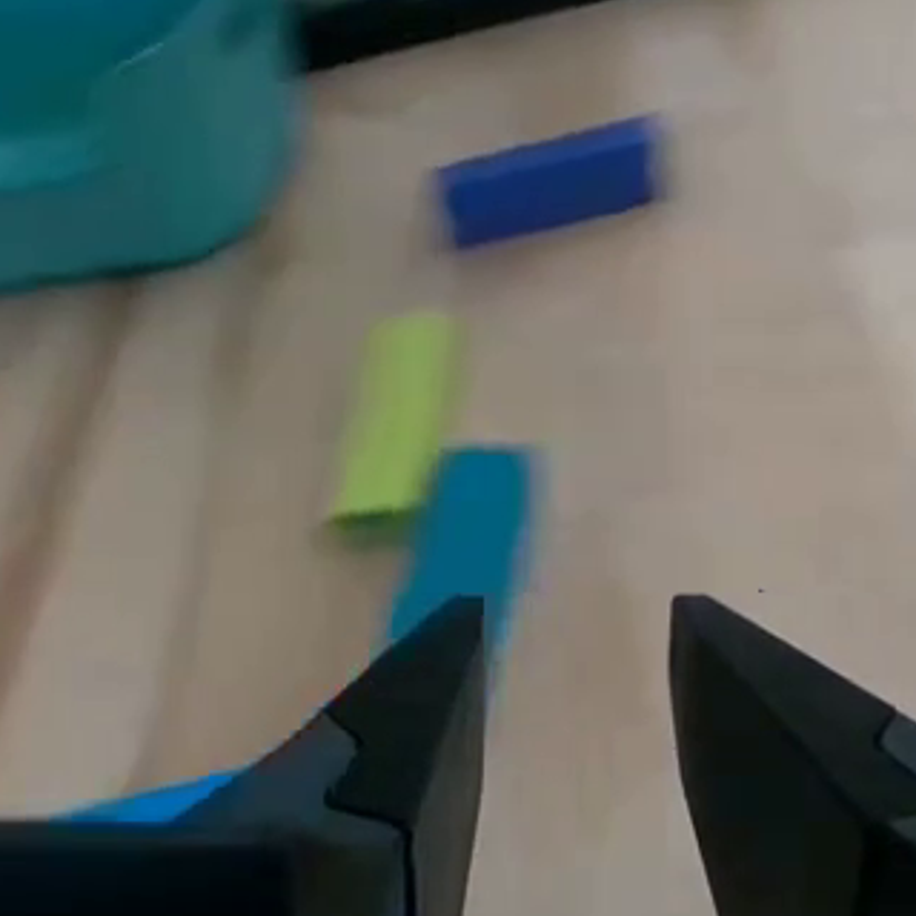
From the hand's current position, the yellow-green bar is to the left.
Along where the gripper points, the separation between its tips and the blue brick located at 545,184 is 223 millimetres.
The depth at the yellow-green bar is 248 millimetres.
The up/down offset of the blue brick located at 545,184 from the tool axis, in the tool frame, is 37 millimetres up.
